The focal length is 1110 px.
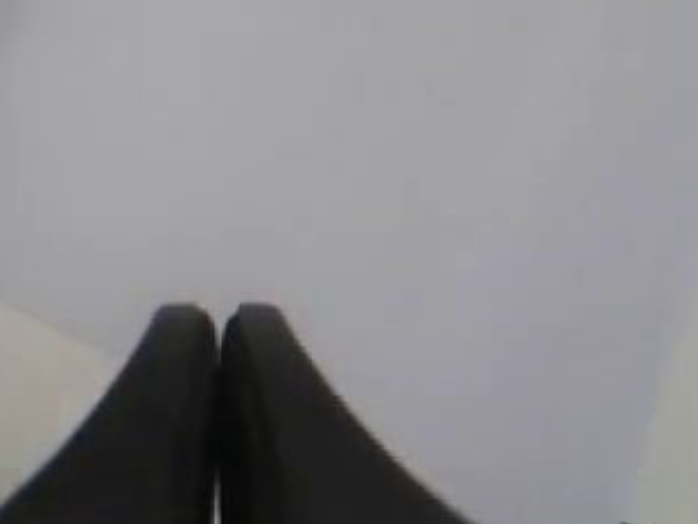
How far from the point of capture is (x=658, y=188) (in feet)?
1.09

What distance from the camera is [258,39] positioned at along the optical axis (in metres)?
0.38

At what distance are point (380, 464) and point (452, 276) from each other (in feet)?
0.84

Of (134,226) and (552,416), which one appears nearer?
(552,416)

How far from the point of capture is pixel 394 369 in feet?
1.11

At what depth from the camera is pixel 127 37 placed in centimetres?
39.7

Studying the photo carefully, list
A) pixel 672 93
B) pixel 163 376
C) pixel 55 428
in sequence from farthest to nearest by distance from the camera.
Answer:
1. pixel 55 428
2. pixel 672 93
3. pixel 163 376

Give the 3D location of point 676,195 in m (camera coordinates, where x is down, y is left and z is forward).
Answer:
(-0.020, -0.091, 0.331)

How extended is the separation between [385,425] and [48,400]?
0.11 meters

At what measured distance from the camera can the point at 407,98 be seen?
361 millimetres

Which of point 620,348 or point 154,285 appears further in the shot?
point 154,285

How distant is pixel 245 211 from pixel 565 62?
0.11 meters

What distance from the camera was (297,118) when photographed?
0.37 meters

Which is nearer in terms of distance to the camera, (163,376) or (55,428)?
(163,376)

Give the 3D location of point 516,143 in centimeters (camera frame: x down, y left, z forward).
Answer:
(-3.6, -5.1, 34.8)

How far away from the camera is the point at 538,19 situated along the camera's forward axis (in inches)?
14.09

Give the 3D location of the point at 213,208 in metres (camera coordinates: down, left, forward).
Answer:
(-0.017, 0.045, 0.368)

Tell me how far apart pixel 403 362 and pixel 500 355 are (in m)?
0.03

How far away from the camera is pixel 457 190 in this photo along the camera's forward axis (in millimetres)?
348

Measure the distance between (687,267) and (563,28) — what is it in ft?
0.27

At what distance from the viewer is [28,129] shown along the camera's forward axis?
39.8cm

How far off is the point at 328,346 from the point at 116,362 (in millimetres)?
72

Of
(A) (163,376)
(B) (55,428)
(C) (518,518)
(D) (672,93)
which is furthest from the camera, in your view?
(B) (55,428)
